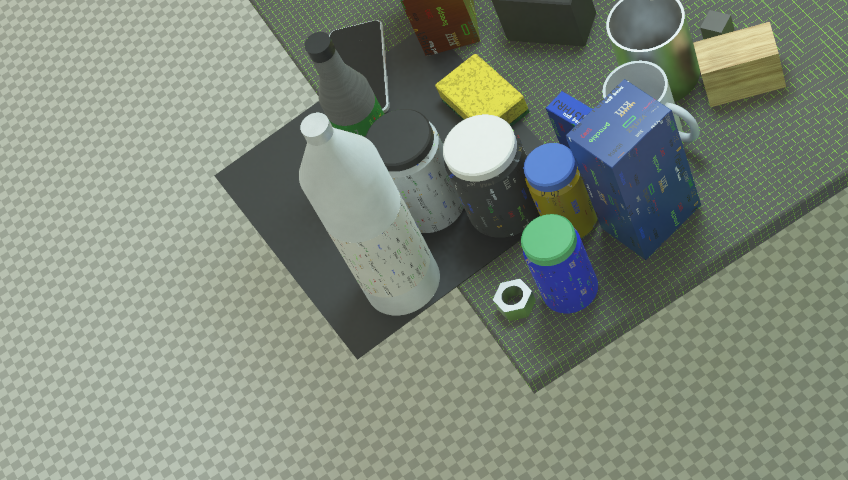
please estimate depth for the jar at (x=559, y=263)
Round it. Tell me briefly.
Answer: About 2.1 m from the camera.
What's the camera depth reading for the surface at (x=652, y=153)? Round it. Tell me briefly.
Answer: 2.1 m.
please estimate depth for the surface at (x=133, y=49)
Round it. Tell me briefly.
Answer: The depth is 3.6 m.
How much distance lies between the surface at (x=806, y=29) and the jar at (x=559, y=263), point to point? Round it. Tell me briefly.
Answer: About 0.4 m apart.
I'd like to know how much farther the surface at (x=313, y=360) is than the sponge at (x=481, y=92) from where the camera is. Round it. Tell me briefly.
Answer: Roughly 0.8 m.
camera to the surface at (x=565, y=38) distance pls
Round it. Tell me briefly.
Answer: The surface at (x=565, y=38) sits about 2.4 m away.
